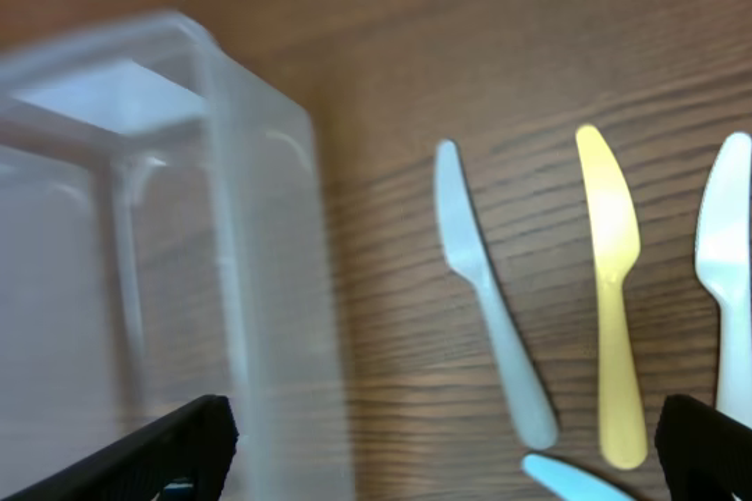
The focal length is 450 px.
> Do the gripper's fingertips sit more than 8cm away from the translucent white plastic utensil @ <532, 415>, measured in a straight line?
Yes.
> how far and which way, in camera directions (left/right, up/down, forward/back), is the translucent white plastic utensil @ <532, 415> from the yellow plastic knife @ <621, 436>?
Left by 4.3cm, then up by 0.6cm, then forward by 1.3cm.
